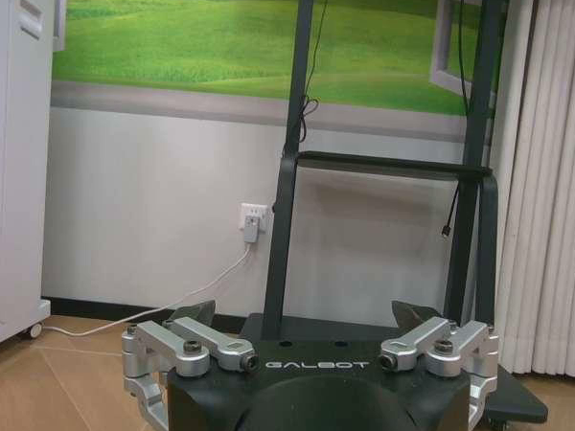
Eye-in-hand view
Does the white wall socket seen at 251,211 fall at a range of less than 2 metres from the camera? Yes
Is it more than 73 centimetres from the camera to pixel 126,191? Yes
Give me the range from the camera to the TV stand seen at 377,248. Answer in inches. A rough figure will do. Depth: 48 inches.
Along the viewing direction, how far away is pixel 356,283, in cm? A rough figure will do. Looks like 123 centimetres.
